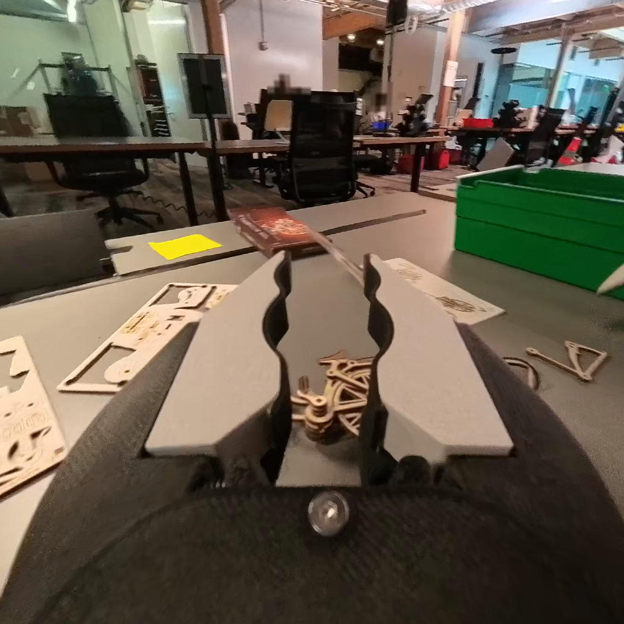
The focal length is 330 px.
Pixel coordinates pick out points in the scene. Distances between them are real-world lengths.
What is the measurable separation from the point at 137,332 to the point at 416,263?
0.33m

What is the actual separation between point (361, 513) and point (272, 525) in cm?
1.4

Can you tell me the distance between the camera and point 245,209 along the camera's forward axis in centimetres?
58.0

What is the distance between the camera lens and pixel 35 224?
1.437 feet

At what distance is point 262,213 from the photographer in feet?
1.86

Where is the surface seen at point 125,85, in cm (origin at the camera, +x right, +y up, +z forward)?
(-278.6, 348.2, 492.5)

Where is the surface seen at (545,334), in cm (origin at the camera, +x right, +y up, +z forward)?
(21.5, -1.9, 28.4)

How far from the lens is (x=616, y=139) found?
13.019ft

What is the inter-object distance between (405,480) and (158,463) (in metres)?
0.04

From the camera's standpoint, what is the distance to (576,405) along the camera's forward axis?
0.21 metres

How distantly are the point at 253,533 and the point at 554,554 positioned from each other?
0.141 ft

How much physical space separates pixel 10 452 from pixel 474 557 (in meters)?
0.25

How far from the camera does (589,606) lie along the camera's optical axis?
42mm

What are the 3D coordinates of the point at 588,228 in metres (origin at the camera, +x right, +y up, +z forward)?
(0.296, 0.091, 0.320)

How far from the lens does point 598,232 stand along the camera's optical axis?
0.32 m

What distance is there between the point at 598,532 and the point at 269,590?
5.1 centimetres

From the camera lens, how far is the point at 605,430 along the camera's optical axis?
19.8cm

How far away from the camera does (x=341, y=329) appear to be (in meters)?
0.30
